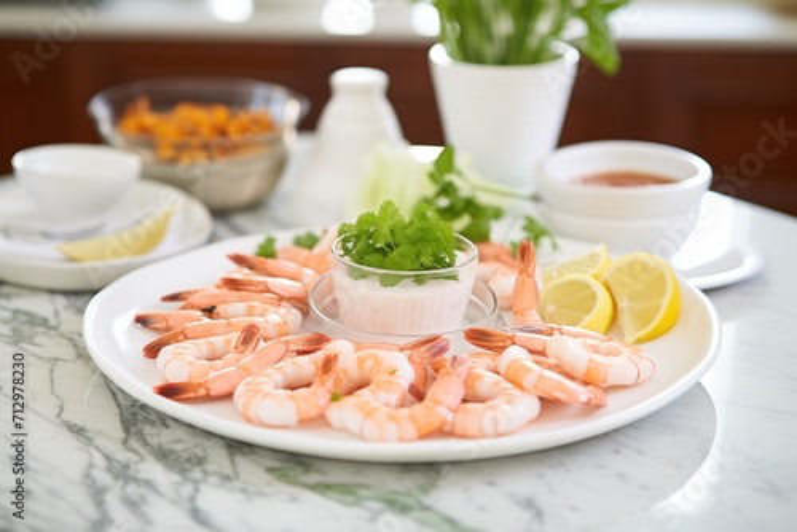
the cooked shrimp at pixel x=247, y=367 max extent ... 9.6 cm
length of the glass bowl of dipping sauce at pixel x=338, y=328 ... 10.6 cm
length (the small white bowl at pixel x=622, y=196) ... 10.7 cm
